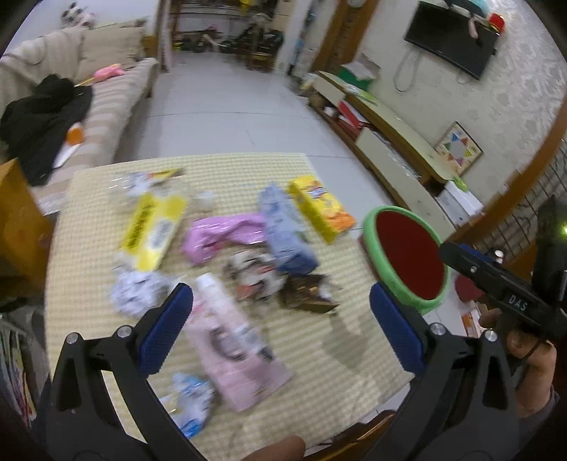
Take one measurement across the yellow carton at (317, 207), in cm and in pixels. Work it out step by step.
Real span: about 6.5 cm
Edges: (306, 217), (332, 194)
Span in pixels = sqrt((332 - 306)^2 + (217 - 194)^2) = 35 px
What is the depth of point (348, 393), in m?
0.21
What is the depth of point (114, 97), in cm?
62.6
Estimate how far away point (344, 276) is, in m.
0.34
